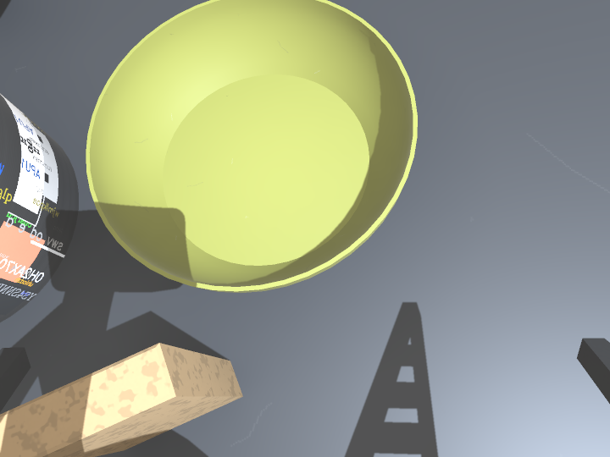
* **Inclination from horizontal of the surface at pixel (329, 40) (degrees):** 64 deg
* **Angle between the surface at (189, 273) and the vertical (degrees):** 23 deg
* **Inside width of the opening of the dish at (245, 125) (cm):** 10 cm
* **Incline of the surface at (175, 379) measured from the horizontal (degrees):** 90 deg
